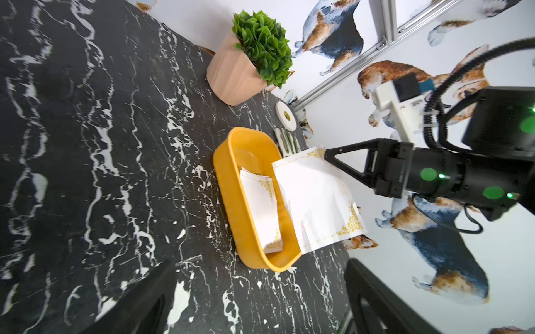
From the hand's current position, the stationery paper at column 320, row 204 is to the right.
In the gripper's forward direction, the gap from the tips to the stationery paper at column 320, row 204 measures 17 cm.
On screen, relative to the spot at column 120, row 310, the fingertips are higher.
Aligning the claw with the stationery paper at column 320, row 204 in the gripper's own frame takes 9 cm right and 9 cm down.
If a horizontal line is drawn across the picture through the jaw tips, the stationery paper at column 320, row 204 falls above it.
